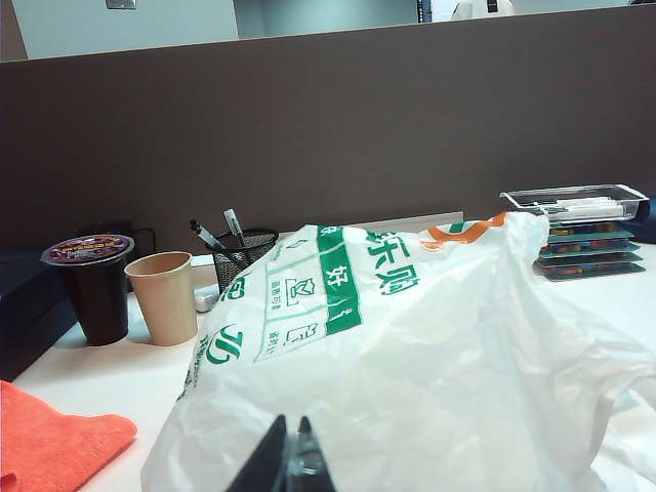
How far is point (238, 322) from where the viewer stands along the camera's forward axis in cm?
30.2

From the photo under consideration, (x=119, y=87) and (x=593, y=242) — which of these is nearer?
(x=593, y=242)

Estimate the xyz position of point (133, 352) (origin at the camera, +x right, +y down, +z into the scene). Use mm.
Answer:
(-235, 121, 540)

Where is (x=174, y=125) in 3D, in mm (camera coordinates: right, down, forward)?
(-248, -186, 713)

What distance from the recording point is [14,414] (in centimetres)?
43.1

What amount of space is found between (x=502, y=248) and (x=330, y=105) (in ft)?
1.752

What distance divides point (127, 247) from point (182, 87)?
0.283 m

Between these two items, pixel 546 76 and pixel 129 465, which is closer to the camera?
pixel 129 465

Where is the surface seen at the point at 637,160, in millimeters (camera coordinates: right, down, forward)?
(514, -149, 800)

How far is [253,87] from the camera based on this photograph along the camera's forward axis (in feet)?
2.316

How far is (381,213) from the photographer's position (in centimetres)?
79.1

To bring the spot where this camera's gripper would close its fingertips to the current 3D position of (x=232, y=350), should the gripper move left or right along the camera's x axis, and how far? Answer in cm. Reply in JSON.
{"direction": "left", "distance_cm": 5.3}

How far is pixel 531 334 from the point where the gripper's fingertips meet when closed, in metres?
0.161

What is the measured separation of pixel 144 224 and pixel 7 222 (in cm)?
20.7

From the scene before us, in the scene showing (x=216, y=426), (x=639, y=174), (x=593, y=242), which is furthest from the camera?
(x=639, y=174)

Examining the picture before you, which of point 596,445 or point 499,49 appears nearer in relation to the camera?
point 596,445

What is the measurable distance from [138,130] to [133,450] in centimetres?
49.3

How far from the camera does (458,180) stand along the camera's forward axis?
2.570ft

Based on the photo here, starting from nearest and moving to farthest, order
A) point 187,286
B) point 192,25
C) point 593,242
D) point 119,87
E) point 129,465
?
point 129,465, point 187,286, point 593,242, point 119,87, point 192,25

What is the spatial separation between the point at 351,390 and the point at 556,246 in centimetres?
50.1

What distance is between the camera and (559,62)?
0.733 meters

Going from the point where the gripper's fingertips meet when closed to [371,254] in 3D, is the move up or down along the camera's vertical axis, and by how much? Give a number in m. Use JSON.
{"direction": "up", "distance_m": 0.033}

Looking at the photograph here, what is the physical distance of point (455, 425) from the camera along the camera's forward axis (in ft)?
0.844

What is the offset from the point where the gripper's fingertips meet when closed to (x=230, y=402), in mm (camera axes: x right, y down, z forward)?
(-46, 42, 145)

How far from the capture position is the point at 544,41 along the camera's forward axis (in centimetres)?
72.1

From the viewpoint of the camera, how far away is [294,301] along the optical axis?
31.4 centimetres

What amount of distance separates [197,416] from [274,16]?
17.920 ft
